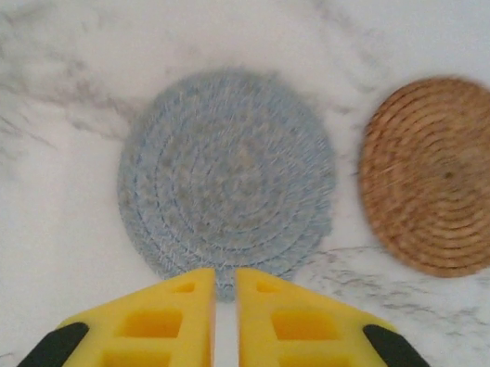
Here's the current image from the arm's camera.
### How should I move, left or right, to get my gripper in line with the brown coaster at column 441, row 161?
Right

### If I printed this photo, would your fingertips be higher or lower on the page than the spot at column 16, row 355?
Higher

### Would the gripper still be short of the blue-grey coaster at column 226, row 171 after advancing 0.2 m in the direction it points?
No

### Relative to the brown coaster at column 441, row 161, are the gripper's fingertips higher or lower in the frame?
Lower

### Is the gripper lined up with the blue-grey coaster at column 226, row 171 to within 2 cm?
Yes

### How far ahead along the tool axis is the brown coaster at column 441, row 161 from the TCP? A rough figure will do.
Approximately 0.10 m

